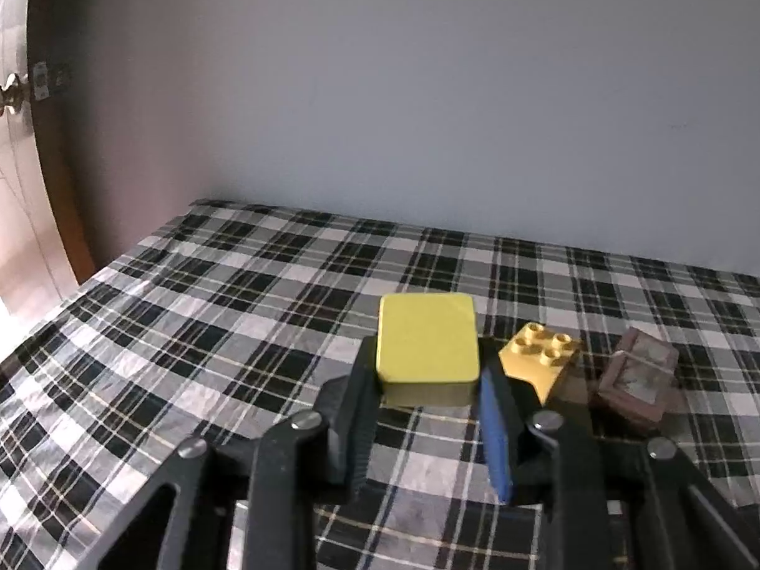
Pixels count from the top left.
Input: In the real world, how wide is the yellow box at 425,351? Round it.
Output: 3 centimetres
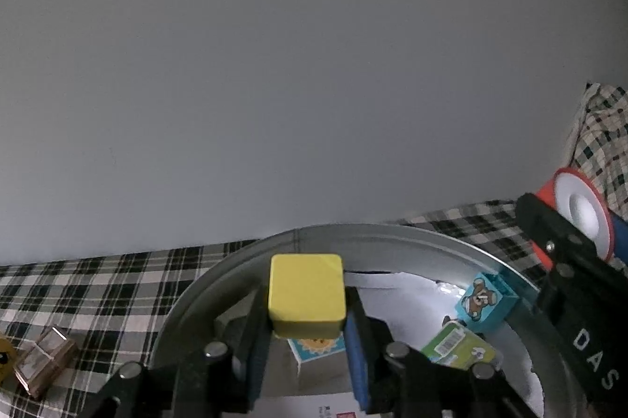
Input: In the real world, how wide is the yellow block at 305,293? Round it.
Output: 3 centimetres
